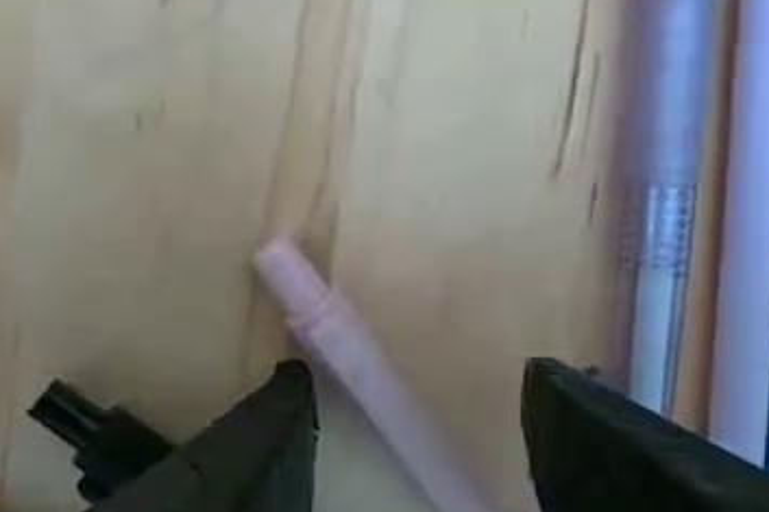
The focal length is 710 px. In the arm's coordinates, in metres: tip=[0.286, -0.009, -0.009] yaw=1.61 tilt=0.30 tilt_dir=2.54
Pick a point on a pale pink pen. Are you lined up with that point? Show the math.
Pale pink pen: pixel (401, 441)
Going straight down, the gripper lands at: (415, 382)
Offset right in the picture ≈ -0.002 m
Offset up in the picture ≈ -0.009 m
Picture right, in the arm's axes = (cos(yaw), sin(yaw)) = (cos(1.61), sin(1.61)) = (-0.039, 0.999)
Picture up, in the arm's axes = (-sin(yaw), cos(yaw)) = (-0.999, -0.039)
Move = offset right * picture right + offset up * picture up = -0.002 * (-0.039, 0.999) + (-0.009) * (-0.999, -0.039) = (0.009, -0.002) m
New position = tip + move = (0.286, -0.009) + (0.009, -0.002) = (0.295, -0.011) m
Distance to move = sqrt(0.009^2 + (-0.002)^2) = 0.009 m
Lined up (within 0.02 m)? 0.009 < 0.02, so yes
